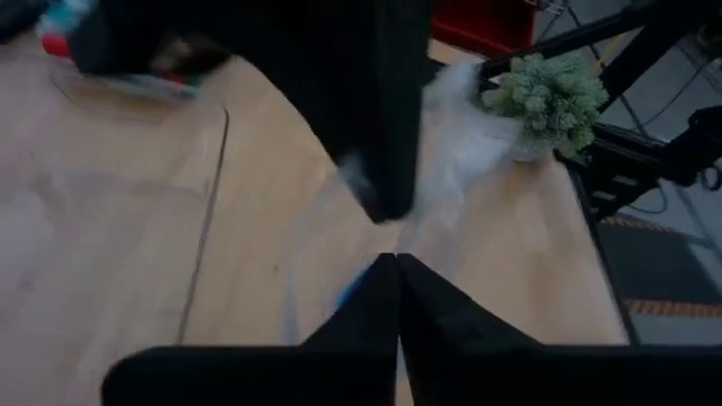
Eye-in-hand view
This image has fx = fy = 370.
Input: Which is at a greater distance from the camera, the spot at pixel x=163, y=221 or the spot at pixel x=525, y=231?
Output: I'd go with the spot at pixel x=525, y=231.
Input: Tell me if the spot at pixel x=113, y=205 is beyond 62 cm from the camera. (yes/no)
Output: no
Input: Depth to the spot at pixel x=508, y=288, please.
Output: Approximately 39.4 cm.
